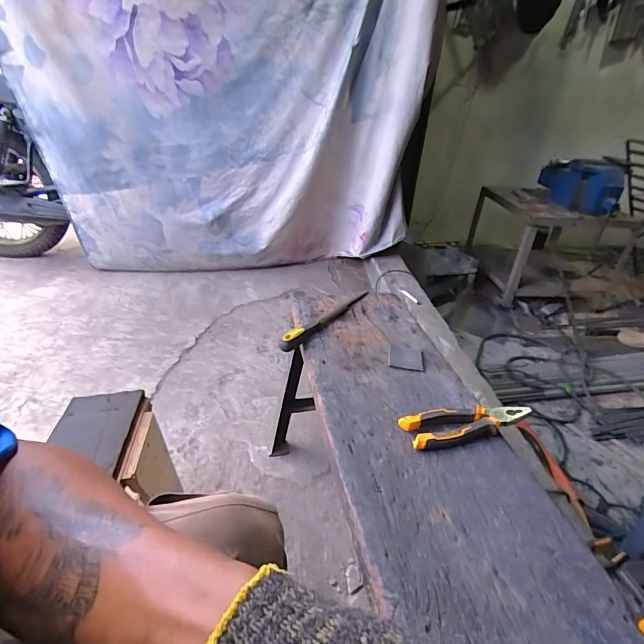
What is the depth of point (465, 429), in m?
0.589
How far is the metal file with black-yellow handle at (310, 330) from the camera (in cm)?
85.0
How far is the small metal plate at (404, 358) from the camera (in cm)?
75.1
